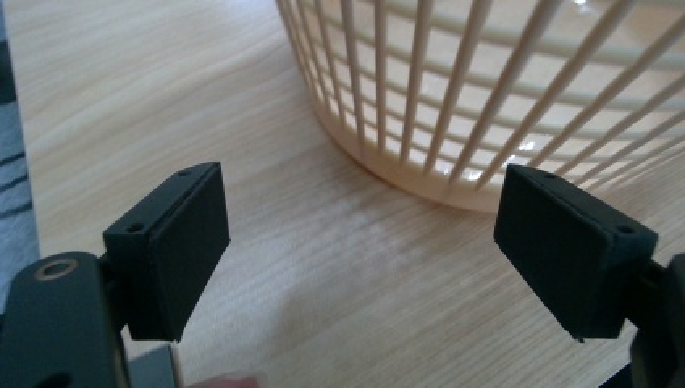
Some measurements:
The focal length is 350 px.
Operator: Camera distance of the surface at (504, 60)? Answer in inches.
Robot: Roughly 7.7 in.
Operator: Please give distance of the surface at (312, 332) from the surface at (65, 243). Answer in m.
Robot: roughly 0.119 m
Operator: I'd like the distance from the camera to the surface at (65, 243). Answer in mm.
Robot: Roughly 156 mm.
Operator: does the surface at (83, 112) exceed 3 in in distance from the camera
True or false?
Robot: true
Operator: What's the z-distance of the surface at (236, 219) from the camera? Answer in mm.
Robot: I'd estimate 158 mm.
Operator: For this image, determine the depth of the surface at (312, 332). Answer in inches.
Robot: Roughly 5.3 in from the viewpoint.
